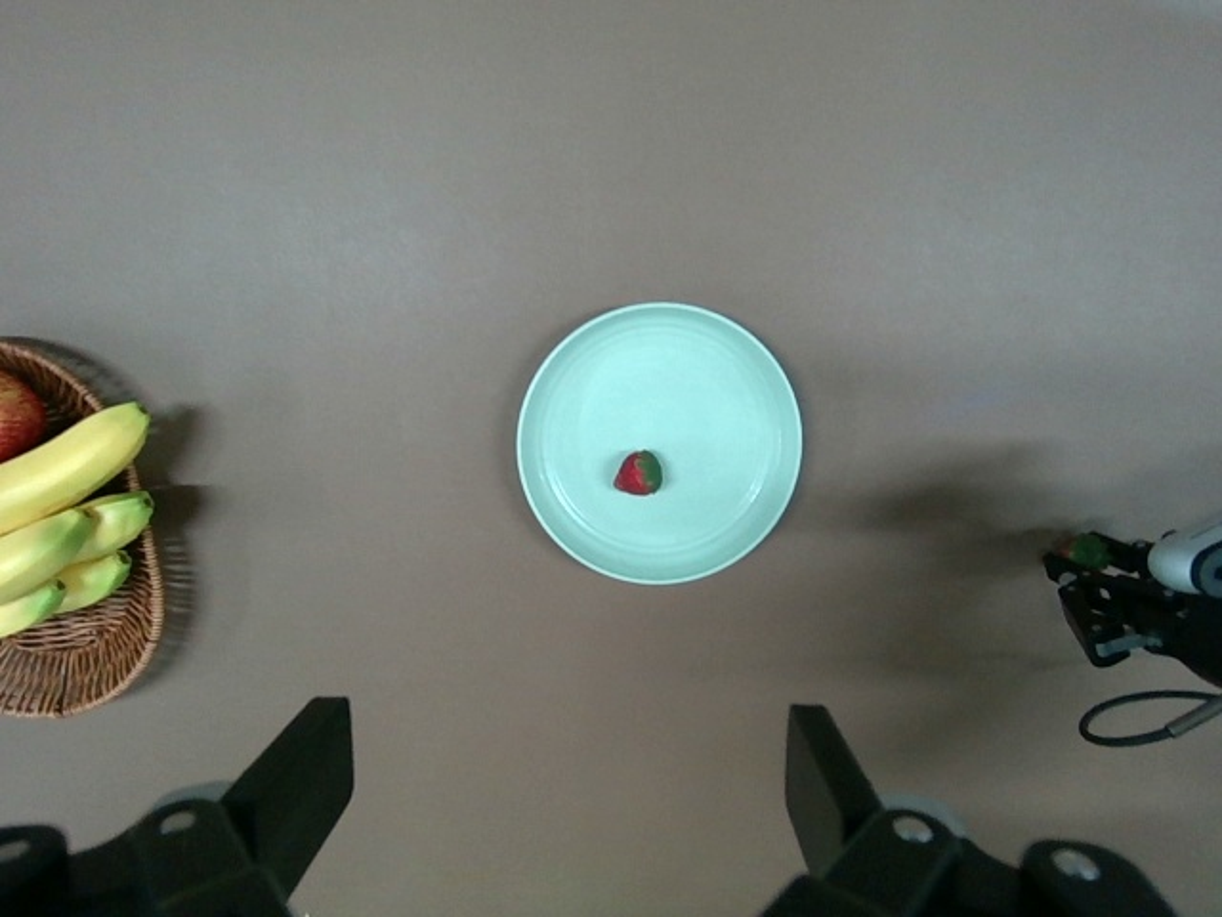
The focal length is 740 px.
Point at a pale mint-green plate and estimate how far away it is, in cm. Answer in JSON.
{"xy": [673, 381], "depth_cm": 52.5}
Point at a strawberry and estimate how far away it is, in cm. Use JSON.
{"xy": [638, 478], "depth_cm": 51.0}
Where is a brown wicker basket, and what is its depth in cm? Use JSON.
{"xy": [79, 660], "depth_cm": 55.6}
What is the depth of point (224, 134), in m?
0.49
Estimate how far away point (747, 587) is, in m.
0.56
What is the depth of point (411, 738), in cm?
58.7
